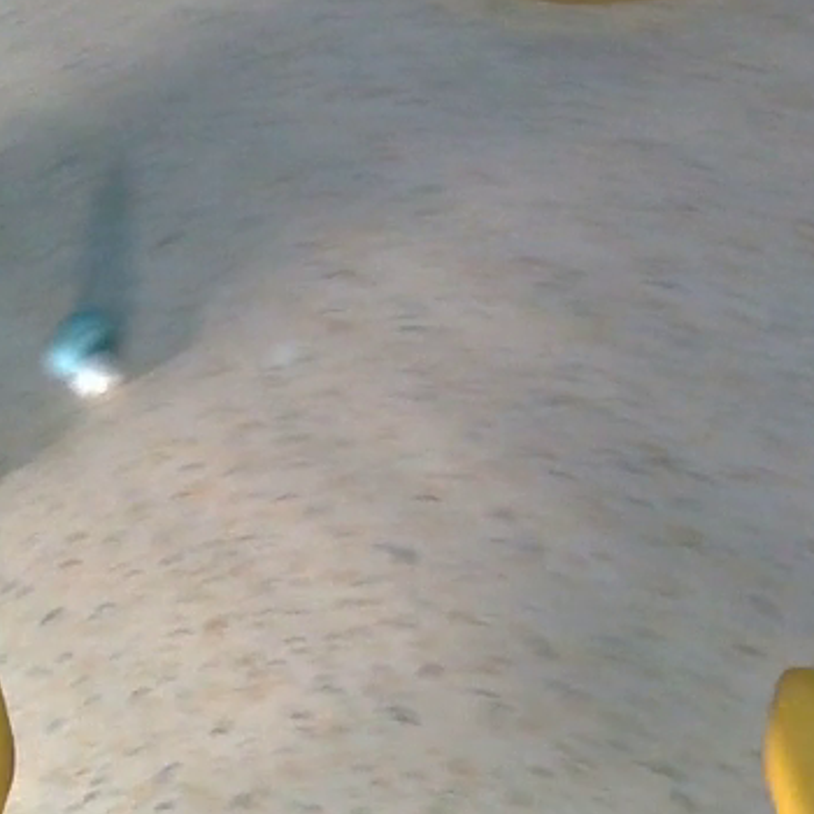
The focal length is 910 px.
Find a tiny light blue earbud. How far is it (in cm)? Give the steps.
Pixel: (82, 359)
Edge pixels: (77, 313), (87, 396)
Size in pixels = sqrt((87 - 77)^2 + (396 - 313)^2) = 84 px
True size: about 2.5 cm
Distance = focal length * true size / size in pixels = 910 * 2.5 / 84 = 27.1 cm
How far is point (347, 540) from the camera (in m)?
0.235
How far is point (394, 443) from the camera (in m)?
0.246
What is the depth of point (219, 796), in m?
0.211
